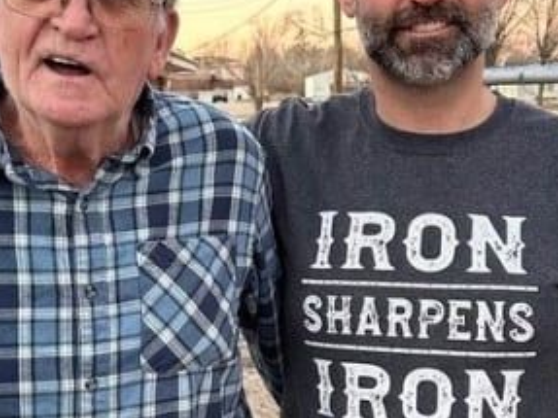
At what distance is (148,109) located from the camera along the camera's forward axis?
1.78 m

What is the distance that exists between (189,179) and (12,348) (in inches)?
16.8

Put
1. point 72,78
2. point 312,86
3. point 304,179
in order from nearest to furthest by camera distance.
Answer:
point 72,78
point 304,179
point 312,86

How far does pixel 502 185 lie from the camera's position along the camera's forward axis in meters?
1.75

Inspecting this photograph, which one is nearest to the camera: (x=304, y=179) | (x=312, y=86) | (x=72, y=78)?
(x=72, y=78)

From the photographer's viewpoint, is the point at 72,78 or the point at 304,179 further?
the point at 304,179

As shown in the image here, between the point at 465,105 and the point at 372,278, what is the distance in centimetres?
38

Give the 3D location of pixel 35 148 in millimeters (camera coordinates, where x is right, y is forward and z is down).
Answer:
(-419, 1641, -104)

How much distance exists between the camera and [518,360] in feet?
5.53

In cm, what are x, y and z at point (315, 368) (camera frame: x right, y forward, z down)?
(7, 174, 29)

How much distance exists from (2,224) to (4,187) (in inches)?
2.5

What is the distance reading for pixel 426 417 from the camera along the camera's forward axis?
5.49 ft

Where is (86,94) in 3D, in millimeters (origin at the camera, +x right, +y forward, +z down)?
(-314, 1551, -187)

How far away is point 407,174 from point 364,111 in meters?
0.20

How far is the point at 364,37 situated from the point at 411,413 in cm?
70

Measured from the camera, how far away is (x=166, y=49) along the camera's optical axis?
178 centimetres

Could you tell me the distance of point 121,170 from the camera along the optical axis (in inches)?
65.4

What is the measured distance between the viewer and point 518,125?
181 cm

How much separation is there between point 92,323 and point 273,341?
49 cm

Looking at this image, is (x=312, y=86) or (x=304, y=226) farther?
(x=312, y=86)

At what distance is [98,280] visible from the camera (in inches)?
62.7

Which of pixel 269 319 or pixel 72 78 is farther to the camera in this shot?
pixel 269 319

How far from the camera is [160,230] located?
1670 mm
